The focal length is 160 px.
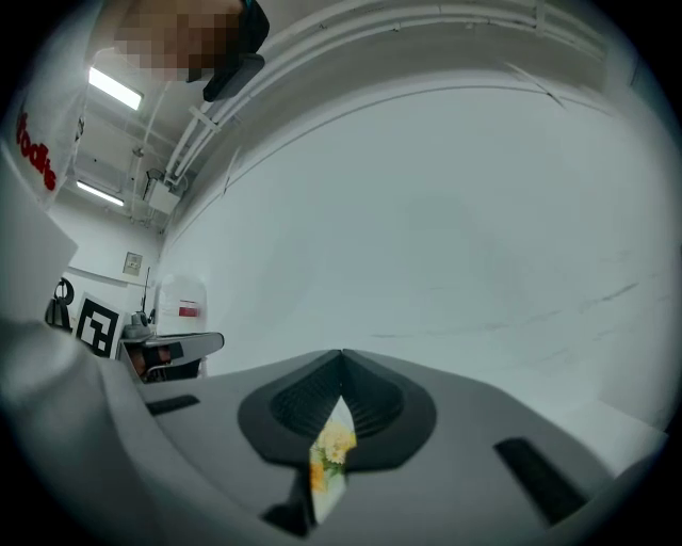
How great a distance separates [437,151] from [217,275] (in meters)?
1.17

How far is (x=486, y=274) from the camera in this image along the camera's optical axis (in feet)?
0.94

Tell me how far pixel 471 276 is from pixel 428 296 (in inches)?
4.23

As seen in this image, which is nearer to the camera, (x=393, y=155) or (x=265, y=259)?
(x=393, y=155)

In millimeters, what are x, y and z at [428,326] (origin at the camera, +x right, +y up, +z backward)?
(192, -124, -318)

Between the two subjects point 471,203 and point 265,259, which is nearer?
point 471,203

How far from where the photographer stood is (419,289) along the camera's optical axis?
348 millimetres

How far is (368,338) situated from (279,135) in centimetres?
145.7

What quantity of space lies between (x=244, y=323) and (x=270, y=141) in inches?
53.17

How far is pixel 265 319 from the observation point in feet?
1.77

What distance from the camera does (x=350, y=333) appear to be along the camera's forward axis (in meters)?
0.39

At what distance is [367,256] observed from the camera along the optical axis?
42.6cm

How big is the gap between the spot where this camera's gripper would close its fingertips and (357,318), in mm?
301

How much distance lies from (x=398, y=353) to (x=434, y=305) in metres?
0.14

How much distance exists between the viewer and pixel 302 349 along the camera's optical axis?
444mm

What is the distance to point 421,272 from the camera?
354 mm

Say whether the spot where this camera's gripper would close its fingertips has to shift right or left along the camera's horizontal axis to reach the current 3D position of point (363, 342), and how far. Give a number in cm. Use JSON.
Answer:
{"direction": "right", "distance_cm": 6.2}

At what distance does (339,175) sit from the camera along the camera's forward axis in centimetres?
55.3

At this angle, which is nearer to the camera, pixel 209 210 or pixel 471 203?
pixel 471 203

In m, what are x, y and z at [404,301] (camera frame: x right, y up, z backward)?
(0.146, -0.071, -0.356)

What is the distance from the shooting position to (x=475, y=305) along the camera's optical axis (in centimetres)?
28.3

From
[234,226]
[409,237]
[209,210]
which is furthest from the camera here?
[209,210]

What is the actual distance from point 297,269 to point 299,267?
0.01 metres

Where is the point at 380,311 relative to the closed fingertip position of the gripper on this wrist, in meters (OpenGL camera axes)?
(0.102, -0.047, -0.268)

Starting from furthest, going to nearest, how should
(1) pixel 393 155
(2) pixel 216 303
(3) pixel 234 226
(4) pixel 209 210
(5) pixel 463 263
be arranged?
(4) pixel 209 210, (3) pixel 234 226, (2) pixel 216 303, (1) pixel 393 155, (5) pixel 463 263

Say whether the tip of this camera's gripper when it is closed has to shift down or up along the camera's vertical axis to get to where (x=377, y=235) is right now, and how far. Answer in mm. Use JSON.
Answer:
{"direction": "up", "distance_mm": 149}

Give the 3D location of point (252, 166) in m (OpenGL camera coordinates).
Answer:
(-0.660, 0.765, -0.982)
